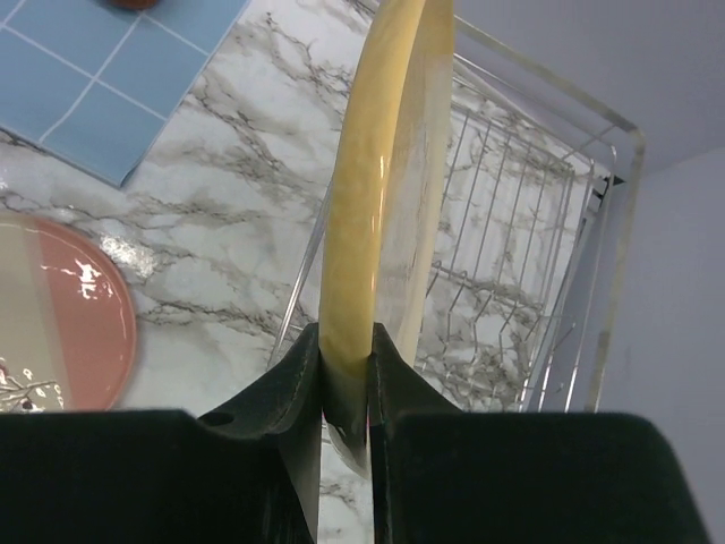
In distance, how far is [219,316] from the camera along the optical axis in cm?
42.5

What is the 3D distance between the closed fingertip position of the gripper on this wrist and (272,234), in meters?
0.319

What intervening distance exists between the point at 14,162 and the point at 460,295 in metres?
0.452

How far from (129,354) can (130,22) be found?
0.317m

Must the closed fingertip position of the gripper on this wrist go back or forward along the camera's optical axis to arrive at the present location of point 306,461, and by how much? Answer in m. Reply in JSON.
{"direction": "back", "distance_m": 0.059}

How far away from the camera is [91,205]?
399 millimetres

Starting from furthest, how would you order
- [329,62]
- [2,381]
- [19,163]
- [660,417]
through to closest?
[329,62], [660,417], [19,163], [2,381]

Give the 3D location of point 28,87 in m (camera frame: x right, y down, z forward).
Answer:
(-0.298, -0.165, 0.390)

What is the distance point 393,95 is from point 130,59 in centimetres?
42.5

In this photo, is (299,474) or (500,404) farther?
(500,404)

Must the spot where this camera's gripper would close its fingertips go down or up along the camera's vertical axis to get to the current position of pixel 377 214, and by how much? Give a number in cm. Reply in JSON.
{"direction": "up", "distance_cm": 3.4}

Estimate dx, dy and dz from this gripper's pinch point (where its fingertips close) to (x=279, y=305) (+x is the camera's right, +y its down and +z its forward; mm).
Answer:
(-80, 11, 296)

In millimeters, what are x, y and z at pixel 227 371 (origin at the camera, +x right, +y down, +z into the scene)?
(-131, 92, 421)

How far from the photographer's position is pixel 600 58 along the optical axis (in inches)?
18.35

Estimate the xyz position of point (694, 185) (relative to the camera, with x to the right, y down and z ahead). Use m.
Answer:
(0.384, -0.104, 0.513)

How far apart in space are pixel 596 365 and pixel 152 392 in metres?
0.482

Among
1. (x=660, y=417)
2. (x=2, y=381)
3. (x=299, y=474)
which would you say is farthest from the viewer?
(x=660, y=417)

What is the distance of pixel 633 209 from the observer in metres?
0.569

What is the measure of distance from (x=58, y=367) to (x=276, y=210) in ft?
0.777

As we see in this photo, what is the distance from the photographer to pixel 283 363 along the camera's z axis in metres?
0.106

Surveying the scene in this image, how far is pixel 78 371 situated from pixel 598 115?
60.2cm

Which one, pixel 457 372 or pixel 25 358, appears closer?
pixel 25 358

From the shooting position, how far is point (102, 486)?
0.031m

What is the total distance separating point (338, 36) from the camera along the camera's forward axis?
50.0 centimetres

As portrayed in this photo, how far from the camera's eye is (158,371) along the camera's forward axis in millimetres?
402

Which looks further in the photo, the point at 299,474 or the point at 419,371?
the point at 419,371

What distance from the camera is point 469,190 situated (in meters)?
0.532
